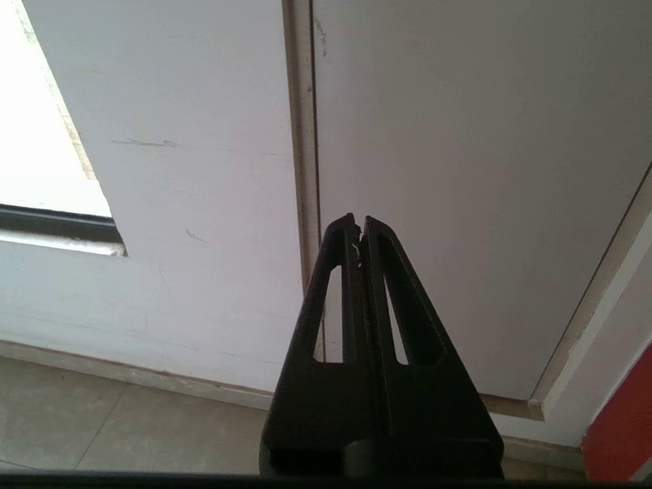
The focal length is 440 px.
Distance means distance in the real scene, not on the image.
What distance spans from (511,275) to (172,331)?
79.9 centimetres

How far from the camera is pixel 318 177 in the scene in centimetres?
77.2

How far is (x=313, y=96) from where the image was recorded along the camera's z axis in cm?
68.2

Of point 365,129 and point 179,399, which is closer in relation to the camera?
point 365,129

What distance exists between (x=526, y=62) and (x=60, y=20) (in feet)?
2.192

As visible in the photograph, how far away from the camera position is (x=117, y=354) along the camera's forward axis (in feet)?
4.055

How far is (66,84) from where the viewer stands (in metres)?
0.713

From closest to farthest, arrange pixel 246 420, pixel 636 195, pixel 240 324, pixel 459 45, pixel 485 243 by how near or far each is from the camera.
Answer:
pixel 459 45, pixel 636 195, pixel 485 243, pixel 240 324, pixel 246 420

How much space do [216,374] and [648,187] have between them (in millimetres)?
1037

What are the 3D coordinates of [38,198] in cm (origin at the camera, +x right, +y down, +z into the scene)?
(-66.3, -10.6, 100.0)

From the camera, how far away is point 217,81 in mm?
664

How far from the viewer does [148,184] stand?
0.816 m

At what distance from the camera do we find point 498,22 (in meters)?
0.570

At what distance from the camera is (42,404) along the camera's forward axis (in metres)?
1.246

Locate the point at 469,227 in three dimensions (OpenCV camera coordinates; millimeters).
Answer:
(247, -29, 769)

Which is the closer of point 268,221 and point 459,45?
point 459,45

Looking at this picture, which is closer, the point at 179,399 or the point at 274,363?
the point at 274,363

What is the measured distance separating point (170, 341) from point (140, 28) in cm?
76.6

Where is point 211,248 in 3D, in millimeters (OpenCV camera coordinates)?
(-232, 7, 888)

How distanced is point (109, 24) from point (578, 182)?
738mm

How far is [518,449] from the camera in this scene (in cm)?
109.3

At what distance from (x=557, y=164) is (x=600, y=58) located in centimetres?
15.4

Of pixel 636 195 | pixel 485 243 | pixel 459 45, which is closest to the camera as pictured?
pixel 459 45
